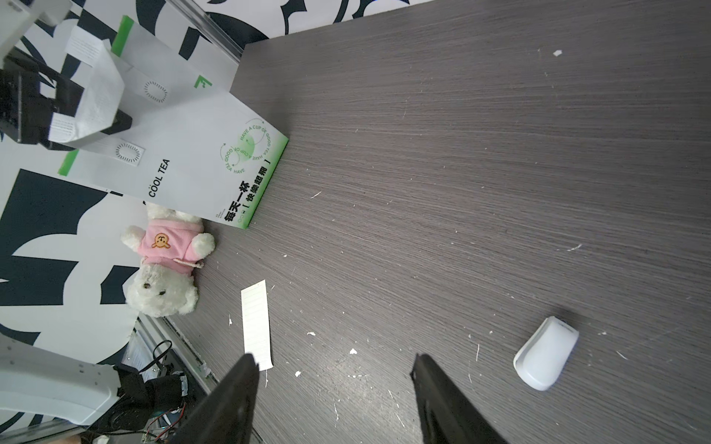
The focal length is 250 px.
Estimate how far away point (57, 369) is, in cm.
35.5
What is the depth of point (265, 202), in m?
0.519
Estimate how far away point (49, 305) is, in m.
0.566
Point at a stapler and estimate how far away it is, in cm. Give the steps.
Location: (546, 354)
Edge pixels: (525, 382), (568, 323)
Apparent size = sqrt((568 - 525)**2 + (382 - 323)**2) = 73 px
True size ~ 6.0 cm
Distance = focal length * true size / apparent size = 250 * 6.0 / 73 = 20.5 cm
